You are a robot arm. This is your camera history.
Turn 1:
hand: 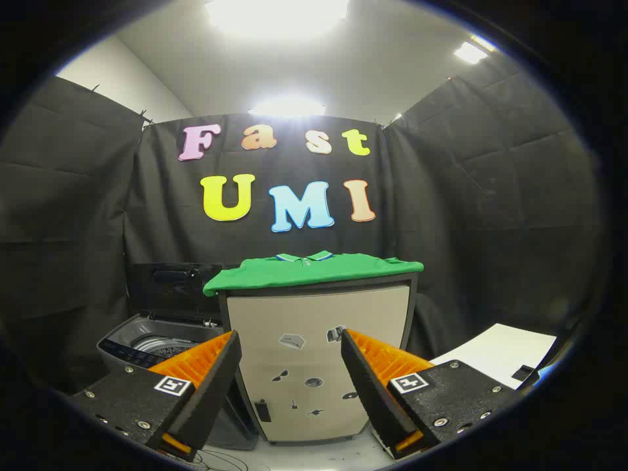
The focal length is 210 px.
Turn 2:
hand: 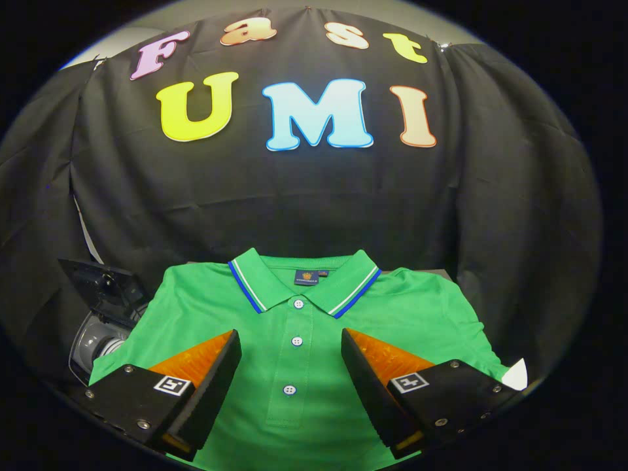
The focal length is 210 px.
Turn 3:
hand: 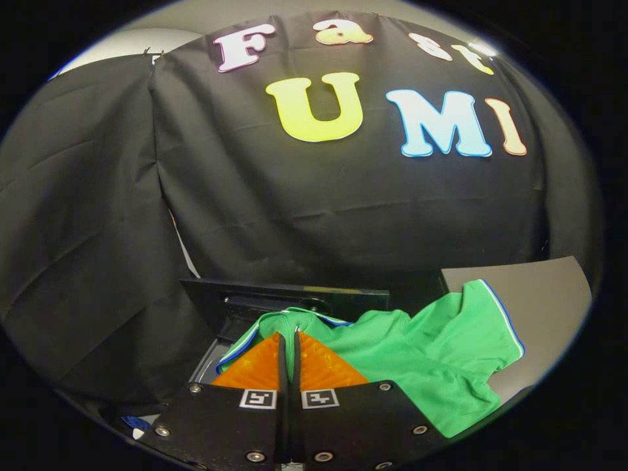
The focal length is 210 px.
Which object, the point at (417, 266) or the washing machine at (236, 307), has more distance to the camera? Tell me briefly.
the point at (417, 266)

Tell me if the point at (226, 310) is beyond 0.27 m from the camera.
yes

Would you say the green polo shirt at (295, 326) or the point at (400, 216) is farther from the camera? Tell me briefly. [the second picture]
The point at (400, 216).

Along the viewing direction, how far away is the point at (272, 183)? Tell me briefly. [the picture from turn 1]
Roughly 1.23 m from the viewpoint.

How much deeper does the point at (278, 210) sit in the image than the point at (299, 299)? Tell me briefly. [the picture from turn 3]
Depth difference is 0.47 m.

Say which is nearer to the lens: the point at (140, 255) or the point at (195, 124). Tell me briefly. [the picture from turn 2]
Closer: the point at (195, 124)

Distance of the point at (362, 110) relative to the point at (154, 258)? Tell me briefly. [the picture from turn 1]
3.22 m or so.

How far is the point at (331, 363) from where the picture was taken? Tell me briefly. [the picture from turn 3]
It's roughly 0.10 m from the lens.

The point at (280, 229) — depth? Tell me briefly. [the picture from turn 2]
It's roughly 0.78 m from the lens.

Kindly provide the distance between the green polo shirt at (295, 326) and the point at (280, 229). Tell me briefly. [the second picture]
~0.63 m

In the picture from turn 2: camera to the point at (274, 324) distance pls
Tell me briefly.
The point at (274, 324) sits about 0.18 m away.

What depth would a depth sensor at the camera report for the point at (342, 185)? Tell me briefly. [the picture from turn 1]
It's roughly 1.27 m from the lens.

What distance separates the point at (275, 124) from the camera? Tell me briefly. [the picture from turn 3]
Roughly 0.65 m from the viewpoint.

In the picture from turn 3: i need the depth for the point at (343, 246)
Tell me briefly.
That's 0.79 m.

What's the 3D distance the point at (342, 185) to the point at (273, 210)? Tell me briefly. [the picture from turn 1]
Estimated: 0.45 m.

